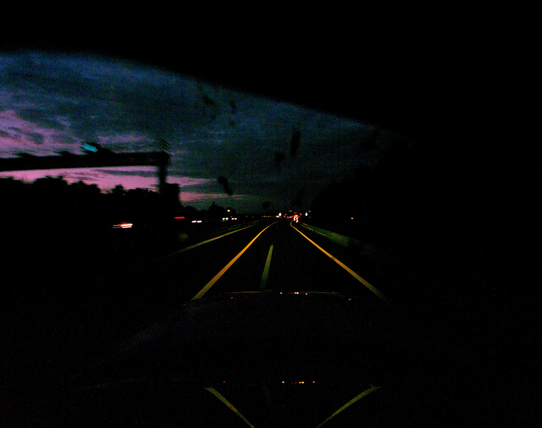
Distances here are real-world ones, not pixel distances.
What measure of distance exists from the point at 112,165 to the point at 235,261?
1701cm

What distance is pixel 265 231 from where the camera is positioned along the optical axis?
19832 mm

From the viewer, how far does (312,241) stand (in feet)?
38.0

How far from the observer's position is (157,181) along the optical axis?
16750 millimetres

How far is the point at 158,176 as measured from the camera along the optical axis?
16788mm

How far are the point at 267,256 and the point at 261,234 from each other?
860 centimetres

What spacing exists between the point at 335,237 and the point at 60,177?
66.5 meters

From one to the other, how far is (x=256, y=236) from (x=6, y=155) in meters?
23.9

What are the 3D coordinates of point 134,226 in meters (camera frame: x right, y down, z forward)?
(-22.22, 2.11, 32.21)

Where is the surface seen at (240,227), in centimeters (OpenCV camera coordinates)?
(-422, 178, 2472)

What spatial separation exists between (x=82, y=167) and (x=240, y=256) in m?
18.8

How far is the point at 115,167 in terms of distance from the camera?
58.0ft

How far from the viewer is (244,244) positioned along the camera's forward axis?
10571 mm

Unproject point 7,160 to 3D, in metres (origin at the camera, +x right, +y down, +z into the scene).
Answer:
(-22.74, -4.40, 17.25)

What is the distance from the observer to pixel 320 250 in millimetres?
8636

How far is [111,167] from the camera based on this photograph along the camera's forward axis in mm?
17672

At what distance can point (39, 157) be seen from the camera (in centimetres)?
1807
